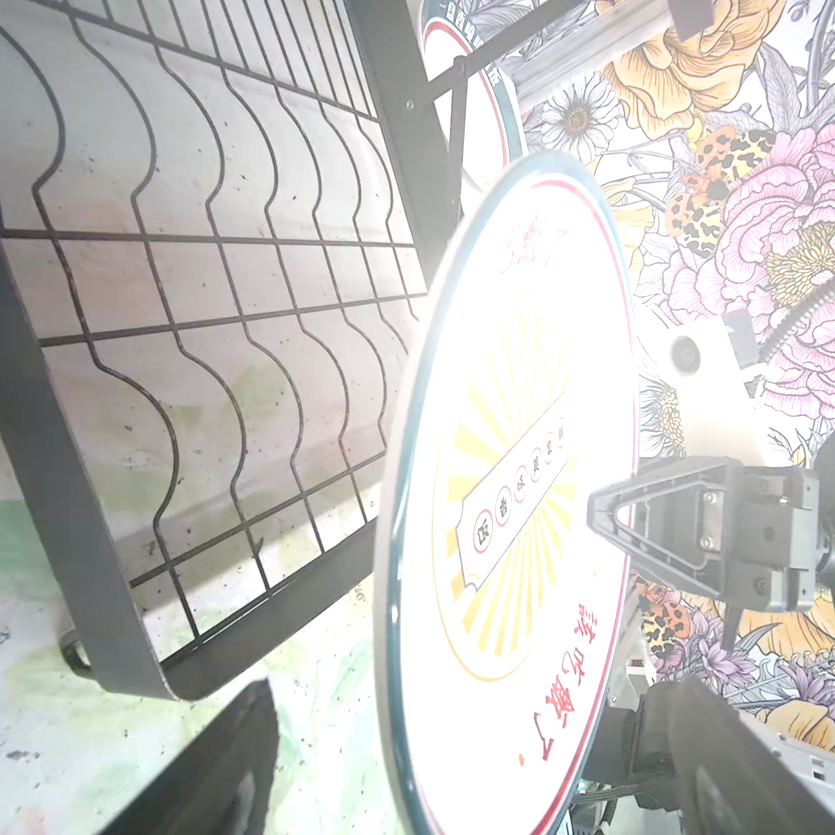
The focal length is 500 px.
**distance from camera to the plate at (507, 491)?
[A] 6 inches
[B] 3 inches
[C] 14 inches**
A

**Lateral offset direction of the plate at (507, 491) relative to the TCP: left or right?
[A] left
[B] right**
B

